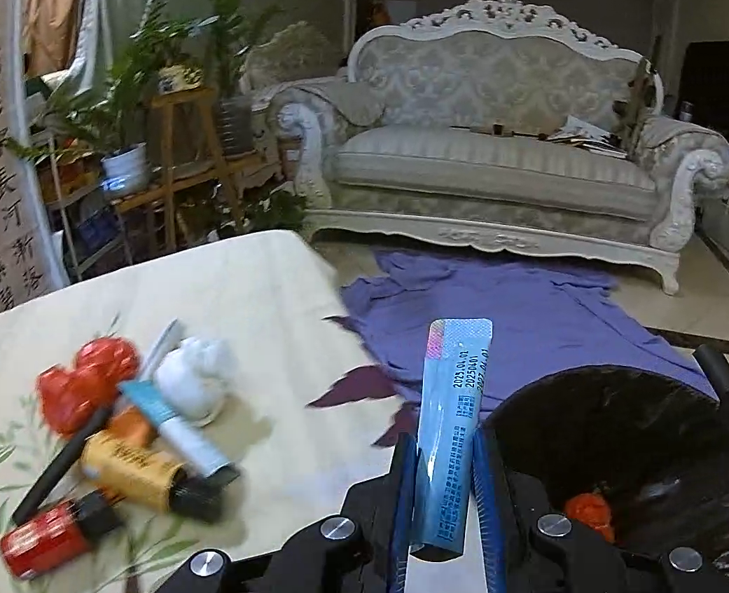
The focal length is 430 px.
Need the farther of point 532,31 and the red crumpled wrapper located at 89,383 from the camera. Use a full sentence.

When point 532,31 and the red crumpled wrapper located at 89,383 are compared by camera distance, the farther is point 532,31.

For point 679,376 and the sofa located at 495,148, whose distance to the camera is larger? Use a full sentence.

From the camera's viewpoint, the farther of point 679,376 and the sofa located at 495,148 is the sofa located at 495,148.

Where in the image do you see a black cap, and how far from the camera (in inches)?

96,515, 6 inches

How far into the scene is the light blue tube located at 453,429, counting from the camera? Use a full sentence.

The light blue tube located at 453,429 has a depth from the camera of 5 inches.

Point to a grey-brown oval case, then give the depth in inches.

There isn't a grey-brown oval case in this view.

